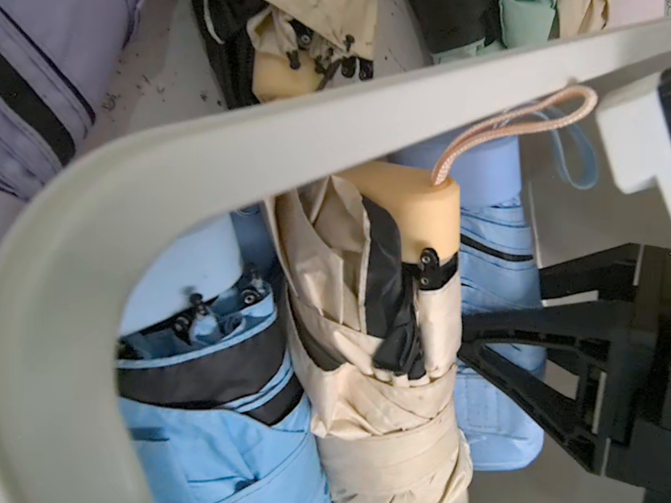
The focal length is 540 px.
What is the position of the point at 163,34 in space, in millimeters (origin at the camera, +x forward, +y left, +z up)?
(229, 63, 79)

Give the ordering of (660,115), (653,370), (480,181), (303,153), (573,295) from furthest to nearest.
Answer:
(573,295) > (480,181) > (653,370) > (660,115) > (303,153)

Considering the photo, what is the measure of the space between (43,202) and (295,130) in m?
0.036

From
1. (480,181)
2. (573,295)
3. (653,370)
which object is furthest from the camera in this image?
(573,295)

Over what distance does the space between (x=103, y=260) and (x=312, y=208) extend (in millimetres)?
99

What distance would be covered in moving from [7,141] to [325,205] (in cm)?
8.9

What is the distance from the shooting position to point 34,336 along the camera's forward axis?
0.073m

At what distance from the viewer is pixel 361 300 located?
172mm

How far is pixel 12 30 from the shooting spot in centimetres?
16.8

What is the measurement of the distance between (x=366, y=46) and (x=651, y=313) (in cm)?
14.2

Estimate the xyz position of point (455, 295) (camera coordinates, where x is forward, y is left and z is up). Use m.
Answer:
(0.184, -0.042, -0.014)

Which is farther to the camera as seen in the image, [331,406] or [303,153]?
[331,406]

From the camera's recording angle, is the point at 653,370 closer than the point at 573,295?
Yes

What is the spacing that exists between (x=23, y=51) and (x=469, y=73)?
126 mm

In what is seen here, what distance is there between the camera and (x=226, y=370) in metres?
0.171

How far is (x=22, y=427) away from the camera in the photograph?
0.240 ft

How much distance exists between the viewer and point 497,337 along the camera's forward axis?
0.214 m

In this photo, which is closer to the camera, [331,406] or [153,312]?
[153,312]

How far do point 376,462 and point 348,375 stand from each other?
0.142 ft

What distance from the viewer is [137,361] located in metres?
0.162

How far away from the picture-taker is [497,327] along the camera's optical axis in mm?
212

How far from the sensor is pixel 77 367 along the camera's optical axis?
76 millimetres

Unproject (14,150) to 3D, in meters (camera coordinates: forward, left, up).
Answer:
(0.177, 0.088, 0.027)
